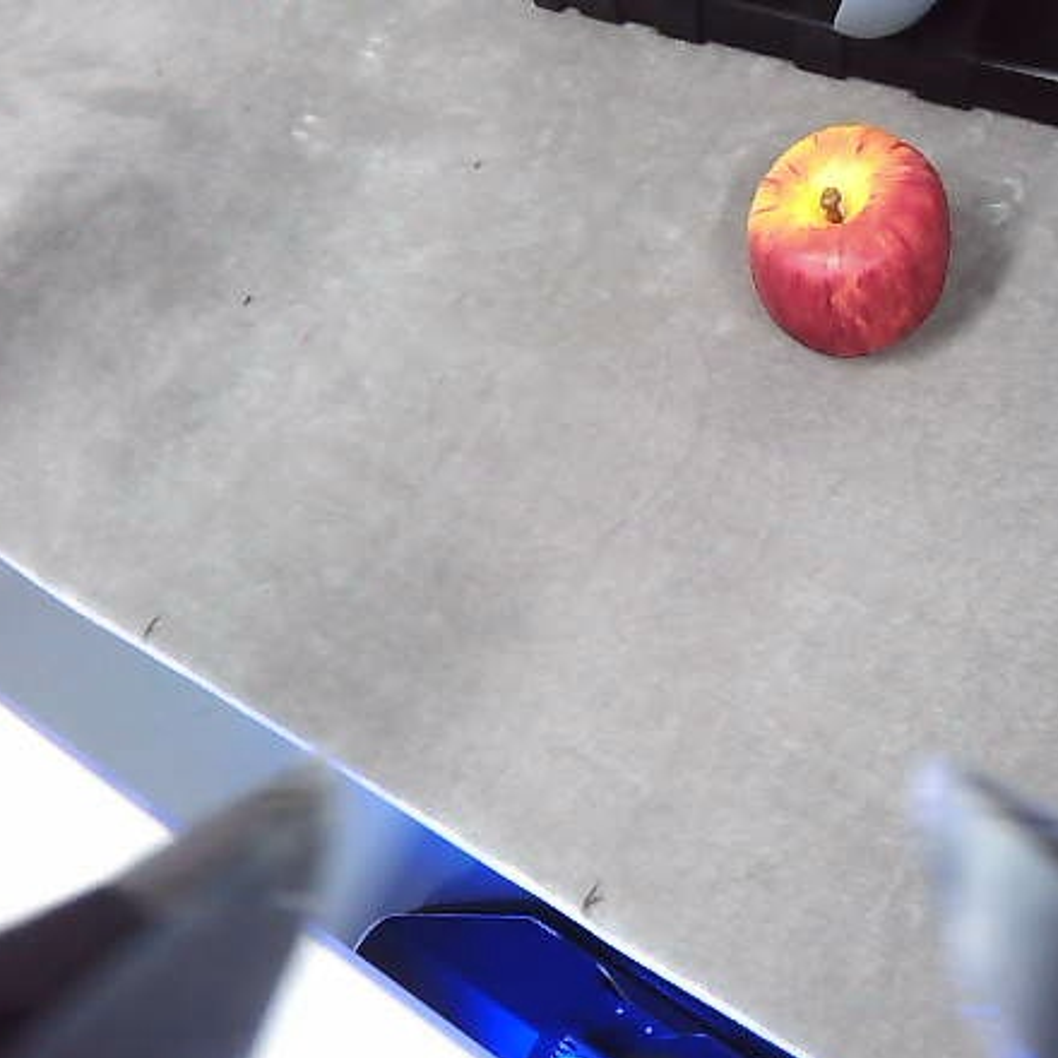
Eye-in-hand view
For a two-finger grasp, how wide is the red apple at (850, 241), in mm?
67mm.
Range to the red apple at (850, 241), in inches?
13.9in.
